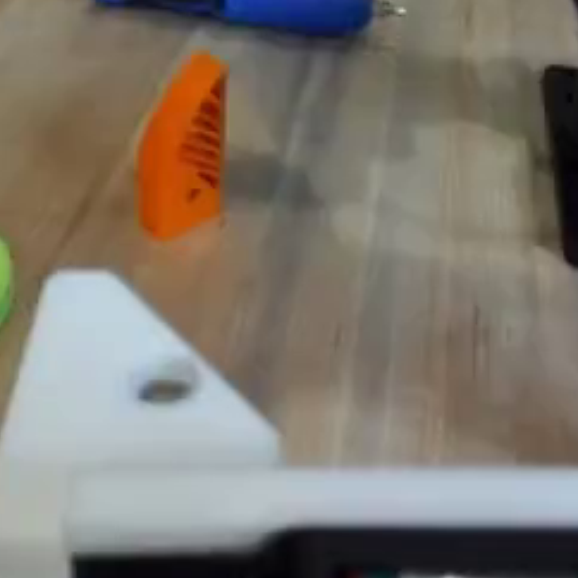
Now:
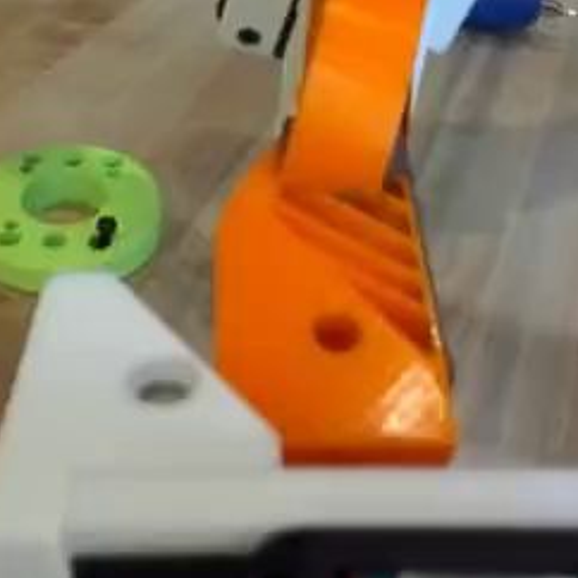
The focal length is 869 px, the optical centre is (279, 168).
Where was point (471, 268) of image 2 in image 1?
[337, 274]
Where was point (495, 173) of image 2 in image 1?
[347, 178]
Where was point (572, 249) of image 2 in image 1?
[428, 243]
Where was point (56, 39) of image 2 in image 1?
out of view
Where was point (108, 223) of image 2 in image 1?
out of view
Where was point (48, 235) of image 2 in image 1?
out of view
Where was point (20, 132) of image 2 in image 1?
out of view
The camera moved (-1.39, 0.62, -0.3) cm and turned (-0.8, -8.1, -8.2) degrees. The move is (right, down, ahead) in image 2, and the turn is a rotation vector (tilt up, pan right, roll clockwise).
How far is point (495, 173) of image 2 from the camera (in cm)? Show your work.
Same point in image 1: (347, 178)
Lens distortion: small
Without the rotation = (347, 178) rotated by (0.8, 8.1, 8.2) degrees = (471, 185)
Disparity in x = 471 - 495 = -24 px
Pixels from centre = 471 - 279 = 192 px
Depth = (focal length · move right - pixels from centre · move ahead) / disparity = (869 · (-1.39) - 192 · (-0.3)) / (-24) = (-1207.91 - (-57.6)) / (-24) = -1150.31 / (-24) = 47.9 cm
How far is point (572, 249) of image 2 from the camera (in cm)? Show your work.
Same point in image 1: (428, 243)
Lens distortion: small
Without the rotation = (428, 243) rotated by (0.8, 8.1, 8.2) degrees = (546, 263)
Disparity in x = 546 - 572 = -26 px
Pixels from centre = 546 - 279 = 267 px
Depth = (focal length · move right - pixels from centre · move ahead) / disparity = (869 · (-1.39) - 267 · (-0.3)) / (-26) = (-1207.91 - (-80.1)) / (-26) = -1127.81 / (-26) = 43.4 cm
